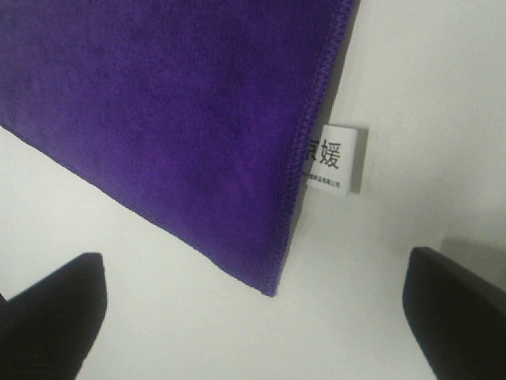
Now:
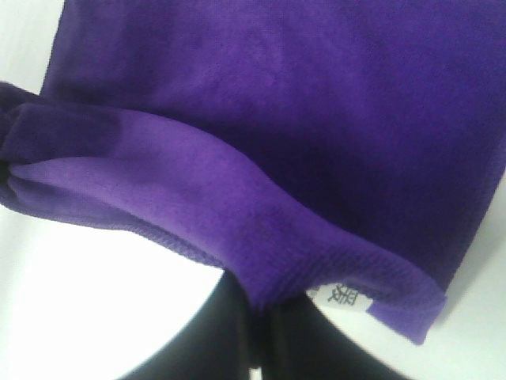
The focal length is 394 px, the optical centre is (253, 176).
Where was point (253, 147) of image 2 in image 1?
out of view
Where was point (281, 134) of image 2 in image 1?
out of view
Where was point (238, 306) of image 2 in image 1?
on the gripper
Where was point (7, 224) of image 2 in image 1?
out of view
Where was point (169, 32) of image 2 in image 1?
out of view
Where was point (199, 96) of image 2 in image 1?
out of view
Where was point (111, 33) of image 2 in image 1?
out of view
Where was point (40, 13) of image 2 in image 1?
out of view
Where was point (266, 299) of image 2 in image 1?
on the gripper
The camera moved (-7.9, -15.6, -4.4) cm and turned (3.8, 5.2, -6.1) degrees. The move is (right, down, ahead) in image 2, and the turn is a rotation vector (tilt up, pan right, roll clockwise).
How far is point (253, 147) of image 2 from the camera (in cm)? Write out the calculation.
Same point in image 1: out of view, so can't triangulate
Depth ≈ 19.5 cm
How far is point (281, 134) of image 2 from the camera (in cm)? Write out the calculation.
Same point in image 1: out of view, so can't triangulate
Depth ≈ 19.0 cm
